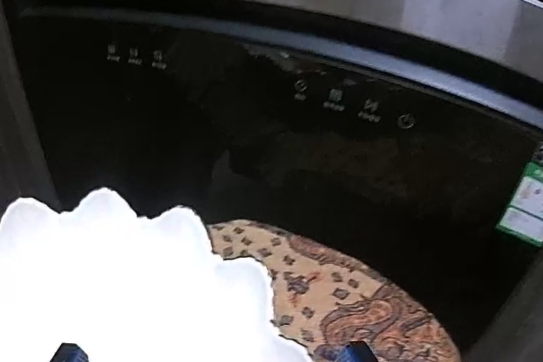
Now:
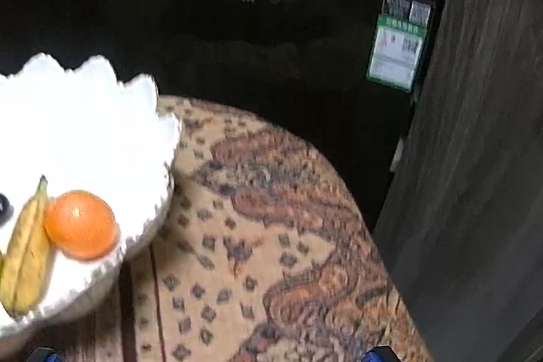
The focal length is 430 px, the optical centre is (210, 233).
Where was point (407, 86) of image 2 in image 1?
[540, 241]
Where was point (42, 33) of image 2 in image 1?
[95, 105]
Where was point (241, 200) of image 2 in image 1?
out of view
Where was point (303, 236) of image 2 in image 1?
out of view
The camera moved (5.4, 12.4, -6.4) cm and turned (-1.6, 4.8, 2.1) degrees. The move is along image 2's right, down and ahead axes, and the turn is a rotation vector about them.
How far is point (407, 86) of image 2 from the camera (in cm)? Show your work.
Same point in image 1: (540, 241)
Lens distortion: too large to triangulate
Estimated depth ≈ 35.1 cm
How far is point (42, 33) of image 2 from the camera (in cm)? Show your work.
Same point in image 1: (95, 105)
Lens distortion: too large to triangulate
Estimated depth ≈ 49.9 cm
